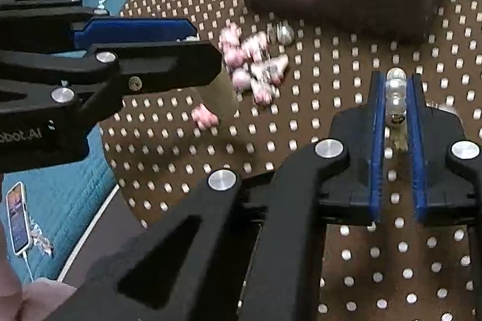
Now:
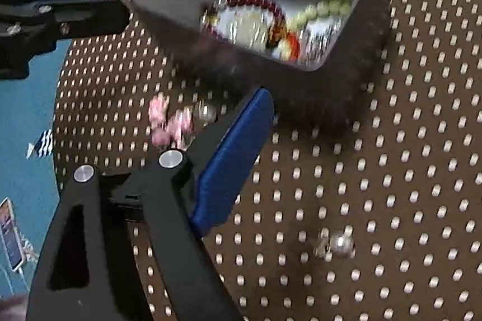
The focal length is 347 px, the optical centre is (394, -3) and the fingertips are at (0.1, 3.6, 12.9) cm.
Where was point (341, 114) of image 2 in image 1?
[419, 29]
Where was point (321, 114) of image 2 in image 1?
[400, 31]
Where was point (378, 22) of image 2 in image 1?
out of view
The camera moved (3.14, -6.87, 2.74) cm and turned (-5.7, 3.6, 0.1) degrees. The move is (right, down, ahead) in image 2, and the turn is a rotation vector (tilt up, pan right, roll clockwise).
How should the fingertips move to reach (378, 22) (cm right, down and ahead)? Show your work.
In image 1: out of view, so can't triangulate
Depth by eye ≈ 20.0 cm
Right of the camera = (x - centre x) * depth / focal length = (378 - 394) * 20.0 / 347 = -0.9 cm
Down from the camera = (y - centre y) * depth / focal length = (22 - (-3)) * 20.0 / 347 = 1.4 cm
Offset = (right, down, depth) - fingertips = (-0.9, 1.4, 20.0) - (0.1, 3.6, 12.9) = (-1.0, -2.2, 7.1) cm
Would closing now pinch that exact spot? no
